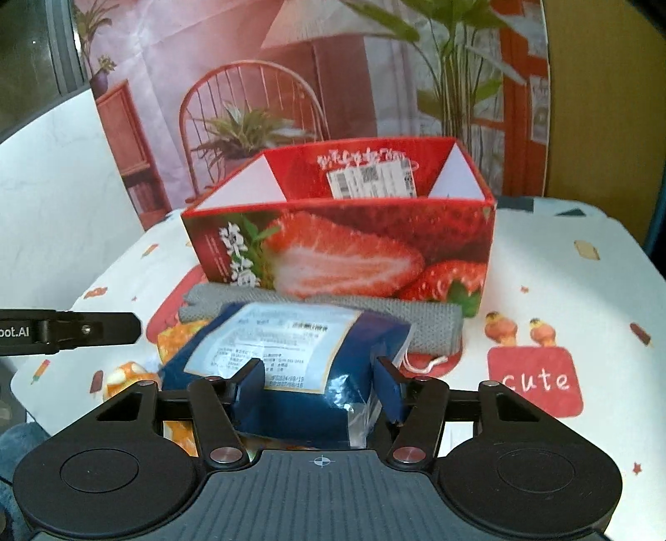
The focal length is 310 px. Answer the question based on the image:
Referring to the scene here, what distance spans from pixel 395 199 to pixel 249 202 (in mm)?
249

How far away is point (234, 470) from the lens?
5.3cm

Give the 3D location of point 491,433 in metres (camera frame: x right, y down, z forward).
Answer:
(0.040, 0.033, 0.058)

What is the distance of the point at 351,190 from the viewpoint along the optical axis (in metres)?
0.47

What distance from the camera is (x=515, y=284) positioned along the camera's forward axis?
315 mm

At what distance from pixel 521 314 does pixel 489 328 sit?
0.05 meters

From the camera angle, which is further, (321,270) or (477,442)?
(321,270)

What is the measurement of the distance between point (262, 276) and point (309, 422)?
219mm

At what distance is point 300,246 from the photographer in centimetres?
28.9

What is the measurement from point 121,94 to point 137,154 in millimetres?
214

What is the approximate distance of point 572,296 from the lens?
277 millimetres

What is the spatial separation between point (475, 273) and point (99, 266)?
1352 millimetres

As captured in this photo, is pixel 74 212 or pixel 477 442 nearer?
pixel 477 442

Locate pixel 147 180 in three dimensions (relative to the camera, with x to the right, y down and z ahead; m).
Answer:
(-0.551, -0.357, 0.848)

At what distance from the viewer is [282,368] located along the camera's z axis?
0.478 feet

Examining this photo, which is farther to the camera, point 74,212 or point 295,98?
point 74,212

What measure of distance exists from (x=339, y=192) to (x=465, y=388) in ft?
1.15

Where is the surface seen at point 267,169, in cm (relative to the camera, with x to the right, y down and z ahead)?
(-8.3, -19.7, 47.0)

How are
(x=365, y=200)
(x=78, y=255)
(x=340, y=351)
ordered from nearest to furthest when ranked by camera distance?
1. (x=340, y=351)
2. (x=365, y=200)
3. (x=78, y=255)

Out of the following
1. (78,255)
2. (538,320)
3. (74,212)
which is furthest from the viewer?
(78,255)

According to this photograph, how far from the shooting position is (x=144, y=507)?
0.04m

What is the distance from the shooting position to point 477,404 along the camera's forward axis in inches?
3.07

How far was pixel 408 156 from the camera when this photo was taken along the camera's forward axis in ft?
1.34
